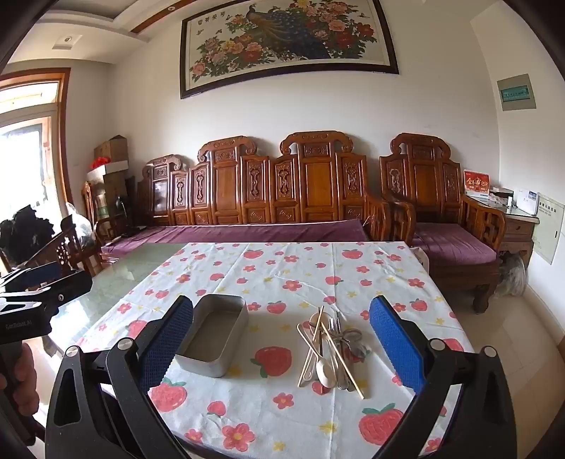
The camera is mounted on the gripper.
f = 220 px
Question: Quick one: depth of the spot at pixel (128, 134)? Answer in feet. No need to be exact.
Answer: 6

Question: Quick one: depth of the spot at pixel (257, 225)? Answer in feet. No need to be exact.
Answer: 5

Question: Quick one: depth of the spot at pixel (309, 293)? Answer in feet. No need to be exact.
Answer: 2

Question: Quick one: depth of the spot at pixel (376, 187)? Answer in feet. No need to be exact.
Answer: 5

Question: Quick one: depth of the spot at pixel (272, 113)? Answer in feet. No need to be exact.
Answer: 5

Question: Is the gap between the camera and the spot at pixel (417, 346) smaller than 0.34 feet? Answer yes or no.
Answer: yes

Question: Is the spot at pixel (119, 317) nearer than 0.7 feet to the camera or not? Answer yes or no.
Answer: no

Question: If I drew a straight line from the spot at pixel (272, 113) to the spot at pixel (119, 317), how long would it be? Answer in feet. No need to be exact.
Answer: 5

